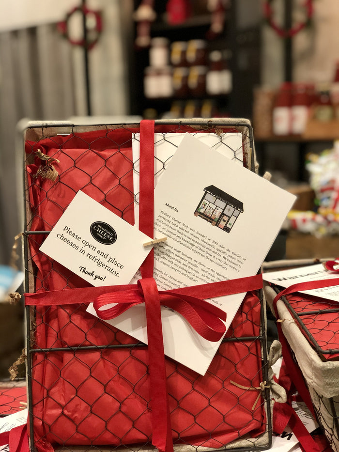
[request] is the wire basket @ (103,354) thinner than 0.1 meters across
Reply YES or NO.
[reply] NO
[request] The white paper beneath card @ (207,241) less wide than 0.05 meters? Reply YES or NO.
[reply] NO
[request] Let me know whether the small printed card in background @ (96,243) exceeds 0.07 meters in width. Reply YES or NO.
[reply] YES
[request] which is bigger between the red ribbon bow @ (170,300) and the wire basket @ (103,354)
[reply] the wire basket
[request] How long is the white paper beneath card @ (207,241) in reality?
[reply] around 0.221 meters
